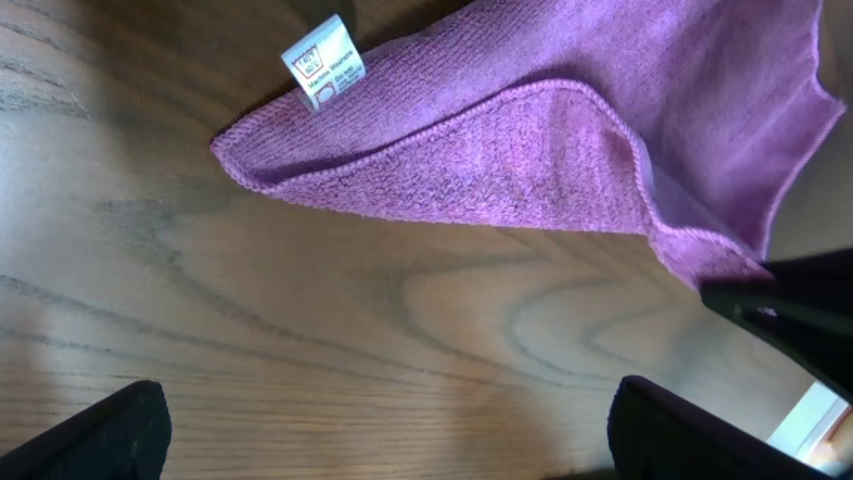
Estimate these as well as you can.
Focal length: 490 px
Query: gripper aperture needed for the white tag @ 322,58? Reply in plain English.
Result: The width across the white tag @ 322,58 works out to 0.020 m.
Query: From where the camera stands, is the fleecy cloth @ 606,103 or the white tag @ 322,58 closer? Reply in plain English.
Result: Out of the fleecy cloth @ 606,103 and the white tag @ 322,58, closest to the camera is the white tag.
